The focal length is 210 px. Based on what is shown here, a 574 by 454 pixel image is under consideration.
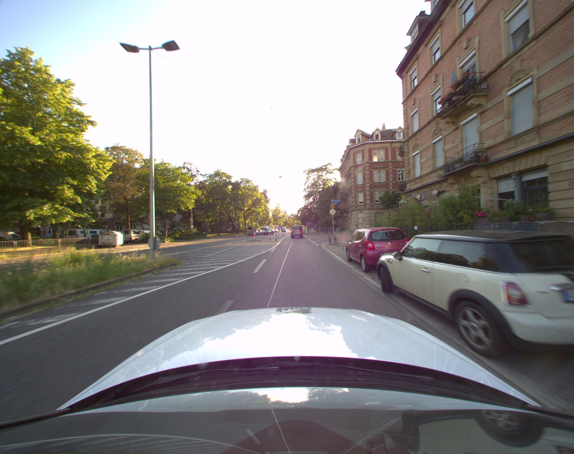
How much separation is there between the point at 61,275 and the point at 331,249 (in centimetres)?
1247

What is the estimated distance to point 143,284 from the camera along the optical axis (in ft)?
19.1

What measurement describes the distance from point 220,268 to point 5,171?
19.4 m

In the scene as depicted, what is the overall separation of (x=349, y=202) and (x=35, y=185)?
41237 millimetres

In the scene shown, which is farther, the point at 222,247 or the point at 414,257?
the point at 222,247

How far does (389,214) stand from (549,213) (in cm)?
832

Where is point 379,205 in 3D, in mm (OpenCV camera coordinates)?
(14816, -3409, 36053)

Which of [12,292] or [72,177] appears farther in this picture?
[72,177]

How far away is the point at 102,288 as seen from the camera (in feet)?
17.7

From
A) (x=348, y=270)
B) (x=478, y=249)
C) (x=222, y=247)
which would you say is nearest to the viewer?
(x=478, y=249)

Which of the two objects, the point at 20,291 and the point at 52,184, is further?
the point at 52,184

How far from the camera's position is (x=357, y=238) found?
27.2 feet

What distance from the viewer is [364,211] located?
37.3 meters

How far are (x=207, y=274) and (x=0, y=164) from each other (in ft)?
65.5

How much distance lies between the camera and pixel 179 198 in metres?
29.7

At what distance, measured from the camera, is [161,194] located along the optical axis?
28287 mm

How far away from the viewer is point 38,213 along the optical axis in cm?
1586

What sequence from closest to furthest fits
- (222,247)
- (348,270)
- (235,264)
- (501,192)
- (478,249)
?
1. (478,249)
2. (348,270)
3. (235,264)
4. (501,192)
5. (222,247)

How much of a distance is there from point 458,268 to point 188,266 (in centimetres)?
866

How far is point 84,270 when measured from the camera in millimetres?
6083

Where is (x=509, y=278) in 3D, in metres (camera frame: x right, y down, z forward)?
(2.44, 0.57, 2.39)

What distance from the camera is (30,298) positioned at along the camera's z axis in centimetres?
424

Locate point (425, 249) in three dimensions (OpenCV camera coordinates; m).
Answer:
(2.46, 0.44, 3.95)
